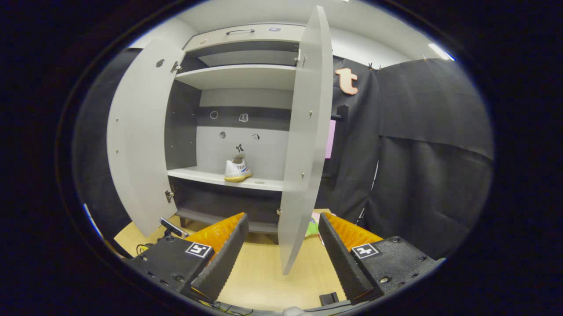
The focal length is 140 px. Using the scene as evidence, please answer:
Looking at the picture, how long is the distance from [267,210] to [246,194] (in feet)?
0.613

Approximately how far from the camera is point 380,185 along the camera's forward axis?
89.5 cm

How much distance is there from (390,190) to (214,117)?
1.263 m

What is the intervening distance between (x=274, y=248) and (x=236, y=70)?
792 mm

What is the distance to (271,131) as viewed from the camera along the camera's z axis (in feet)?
2.224

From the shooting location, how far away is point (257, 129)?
67.2 centimetres

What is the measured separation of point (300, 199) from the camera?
217 mm

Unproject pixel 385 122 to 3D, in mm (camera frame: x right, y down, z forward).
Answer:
(758, -322, 793)

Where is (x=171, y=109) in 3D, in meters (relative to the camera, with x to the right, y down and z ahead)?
(-0.429, -0.230, 0.382)

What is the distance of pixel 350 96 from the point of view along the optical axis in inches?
32.96

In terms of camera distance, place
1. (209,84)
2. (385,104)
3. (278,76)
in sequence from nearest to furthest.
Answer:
(278,76)
(209,84)
(385,104)

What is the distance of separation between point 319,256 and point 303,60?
2.657ft

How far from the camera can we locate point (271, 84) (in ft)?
1.690

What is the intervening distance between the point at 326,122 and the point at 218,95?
2.244ft

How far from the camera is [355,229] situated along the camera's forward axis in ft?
0.315

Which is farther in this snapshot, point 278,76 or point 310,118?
point 278,76

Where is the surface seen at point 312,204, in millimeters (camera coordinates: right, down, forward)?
(44, 71, 189)

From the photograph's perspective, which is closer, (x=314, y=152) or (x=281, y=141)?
(x=314, y=152)

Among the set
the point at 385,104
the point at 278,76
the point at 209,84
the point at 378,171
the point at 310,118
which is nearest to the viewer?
the point at 310,118

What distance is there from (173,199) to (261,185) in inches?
16.00

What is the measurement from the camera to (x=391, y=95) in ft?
2.169

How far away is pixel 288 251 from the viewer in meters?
0.247

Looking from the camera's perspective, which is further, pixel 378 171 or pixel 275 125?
pixel 378 171
